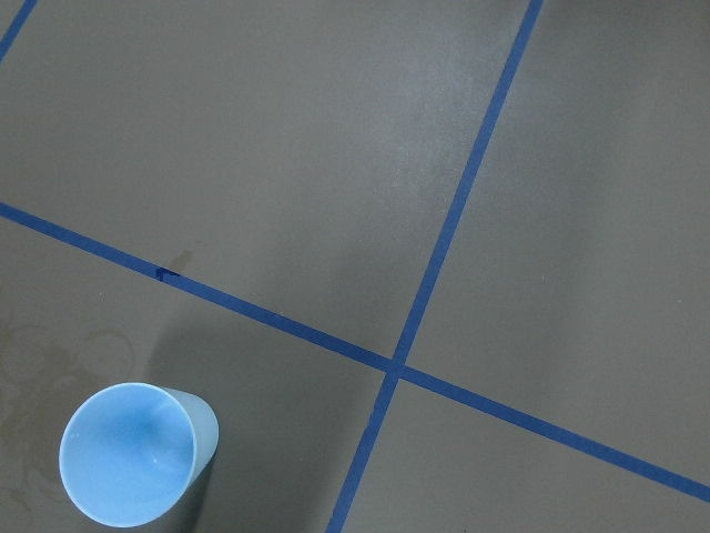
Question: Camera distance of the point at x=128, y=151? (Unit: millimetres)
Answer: Seen from the camera, the point at x=128, y=151 lies at a depth of 404 mm.

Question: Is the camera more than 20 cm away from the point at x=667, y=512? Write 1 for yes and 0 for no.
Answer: 1

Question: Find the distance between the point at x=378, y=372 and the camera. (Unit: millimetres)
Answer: The point at x=378, y=372 is at a depth of 369 mm.

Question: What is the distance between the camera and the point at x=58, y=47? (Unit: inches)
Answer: The z-distance from the camera to the point at x=58, y=47 is 16.6 in.

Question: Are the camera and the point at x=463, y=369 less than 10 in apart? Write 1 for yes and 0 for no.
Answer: 0

